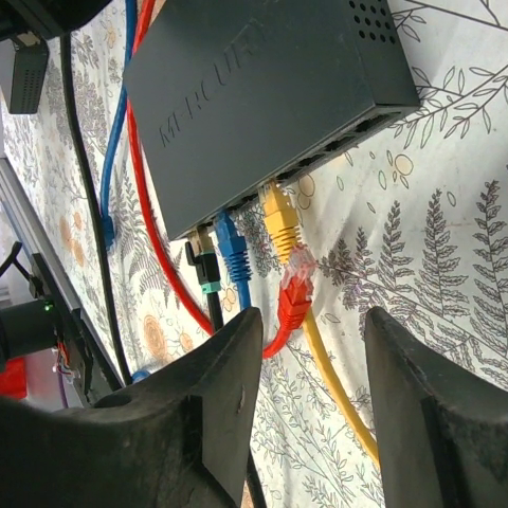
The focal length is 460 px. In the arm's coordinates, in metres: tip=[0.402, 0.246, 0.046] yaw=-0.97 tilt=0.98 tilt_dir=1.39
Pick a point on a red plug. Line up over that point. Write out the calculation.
Red plug: at (293, 296)
Where the gripper would land: (393, 287)
Offset right in the image ≈ -0.041 m
Offset up in the image ≈ -0.011 m
Image right, in the arm's axes = (cos(yaw), sin(yaw)) = (cos(-0.97), sin(-0.97)) = (0.565, -0.825)
Image up, in the arm's axes = (-sin(yaw), cos(yaw)) = (0.825, 0.565)
Move = offset right * image right + offset up * image up = -0.041 * (0.565, -0.825) + (-0.011) * (0.825, 0.565) = (-0.032, 0.028) m
Target = tip + move = (0.402, 0.246) + (-0.032, 0.028) = (0.370, 0.274) m
Distance to move = sqrt((-0.032)^2 + 0.028^2) = 0.043 m
Lined up before the move (within 0.02 m)? 0.043 >= 0.02, so no
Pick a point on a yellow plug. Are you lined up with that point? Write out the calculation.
Yellow plug: at (282, 220)
Where the gripper would land: (393, 287)
Offset right in the image ≈ -0.044 m
Offset up in the image ≈ 0.022 m
Image right, in the arm's axes = (cos(yaw), sin(yaw)) = (cos(-0.97), sin(-0.97)) = (0.565, -0.825)
Image up, in the arm's axes = (-sin(yaw), cos(yaw)) = (0.825, 0.565)
Move = offset right * image right + offset up * image up = -0.044 * (0.565, -0.825) + 0.022 * (0.825, 0.565) = (-0.007, 0.049) m
Target = tip + move = (0.402, 0.246) + (-0.007, 0.049) = (0.395, 0.295) m
Distance to move = sqrt((-0.007)^2 + 0.049^2) = 0.049 m
Lined up (within 0.02 m)? 0.049 >= 0.02, so no
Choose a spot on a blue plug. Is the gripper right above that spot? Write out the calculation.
Blue plug: at (230, 247)
Where the gripper would land: (393, 287)
Offset right in the image ≈ -0.086 m
Offset up in the image ≈ 0.005 m
Image right, in the arm's axes = (cos(yaw), sin(yaw)) = (cos(-0.97), sin(-0.97)) = (0.565, -0.825)
Image up, in the arm's axes = (-sin(yaw), cos(yaw)) = (0.825, 0.565)
Move = offset right * image right + offset up * image up = -0.086 * (0.565, -0.825) + 0.005 * (0.825, 0.565) = (-0.044, 0.074) m
Target = tip + move = (0.402, 0.246) + (-0.044, 0.074) = (0.358, 0.320) m
Distance to move = sqrt((-0.044)^2 + 0.074^2) = 0.086 m
Lined up (within 0.02 m)? 0.086 >= 0.02, so no
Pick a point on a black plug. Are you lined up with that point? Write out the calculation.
Black plug: at (203, 261)
Where the gripper would land: (393, 287)
Offset right in the image ≈ -0.113 m
Offset up in the image ≈ -0.009 m, ignoring height (the point only appears above the landing spot because of the viewpoint)
Image right, in the arm's axes = (cos(yaw), sin(yaw)) = (cos(-0.97), sin(-0.97)) = (0.565, -0.825)
Image up, in the arm's axes = (-sin(yaw), cos(yaw)) = (0.825, 0.565)
Move = offset right * image right + offset up * image up = -0.113 * (0.565, -0.825) + (-0.009) * (0.825, 0.565) = (-0.071, 0.088) m
Target = tip + move = (0.402, 0.246) + (-0.071, 0.088) = (0.331, 0.334) m
Distance to move = sqrt((-0.071)^2 + 0.088^2) = 0.113 m
Lined up (within 0.02 m)? 0.113 >= 0.02, so no
